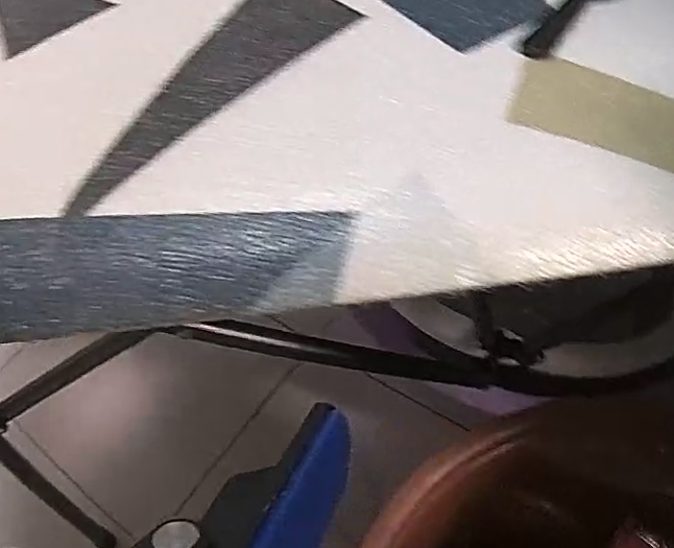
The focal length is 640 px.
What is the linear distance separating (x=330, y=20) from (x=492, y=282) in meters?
0.130

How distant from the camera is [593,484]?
0.334m

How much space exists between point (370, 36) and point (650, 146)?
0.109 metres

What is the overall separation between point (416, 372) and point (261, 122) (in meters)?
0.228

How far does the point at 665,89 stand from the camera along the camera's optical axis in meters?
0.206

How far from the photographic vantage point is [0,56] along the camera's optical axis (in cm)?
23.1

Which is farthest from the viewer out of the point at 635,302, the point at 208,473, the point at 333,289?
the point at 208,473

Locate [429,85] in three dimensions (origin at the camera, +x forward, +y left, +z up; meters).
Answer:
(0.205, -0.029, 0.062)

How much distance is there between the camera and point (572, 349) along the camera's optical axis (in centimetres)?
46.2

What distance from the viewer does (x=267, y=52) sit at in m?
0.221

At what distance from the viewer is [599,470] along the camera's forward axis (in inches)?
12.66

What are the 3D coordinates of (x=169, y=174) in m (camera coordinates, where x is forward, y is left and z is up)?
(0.180, 0.049, 0.027)

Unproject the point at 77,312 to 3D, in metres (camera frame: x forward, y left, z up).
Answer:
(0.159, 0.069, -0.010)

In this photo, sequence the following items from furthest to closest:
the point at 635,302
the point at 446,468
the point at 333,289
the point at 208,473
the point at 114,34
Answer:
1. the point at 208,473
2. the point at 635,302
3. the point at 446,468
4. the point at 114,34
5. the point at 333,289

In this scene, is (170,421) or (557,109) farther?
(170,421)

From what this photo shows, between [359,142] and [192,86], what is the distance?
65 mm

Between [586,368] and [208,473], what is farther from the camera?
[208,473]

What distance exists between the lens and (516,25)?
233 millimetres

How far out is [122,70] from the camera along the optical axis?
217mm

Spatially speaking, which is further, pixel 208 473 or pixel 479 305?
pixel 208 473

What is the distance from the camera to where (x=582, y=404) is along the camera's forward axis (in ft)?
0.959

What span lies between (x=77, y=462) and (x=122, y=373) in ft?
0.398

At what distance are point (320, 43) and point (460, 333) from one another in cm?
30.2
